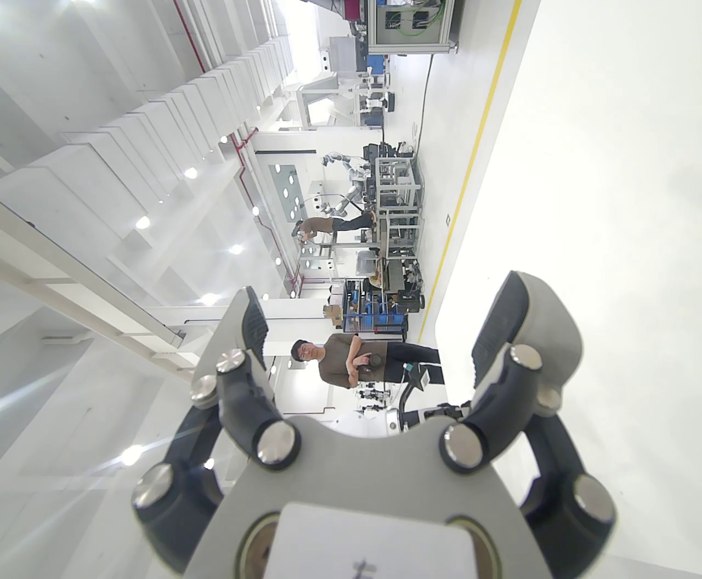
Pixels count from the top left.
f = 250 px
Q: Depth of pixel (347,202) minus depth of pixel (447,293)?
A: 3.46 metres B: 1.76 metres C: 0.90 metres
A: A: 3.46 metres
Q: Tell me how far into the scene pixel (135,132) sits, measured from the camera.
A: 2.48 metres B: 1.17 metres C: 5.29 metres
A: A: 2.48 metres
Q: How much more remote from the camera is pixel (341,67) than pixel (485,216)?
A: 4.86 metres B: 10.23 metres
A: A: 4.86 metres
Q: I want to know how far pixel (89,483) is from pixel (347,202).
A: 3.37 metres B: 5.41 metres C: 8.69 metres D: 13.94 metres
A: B: 5.41 metres
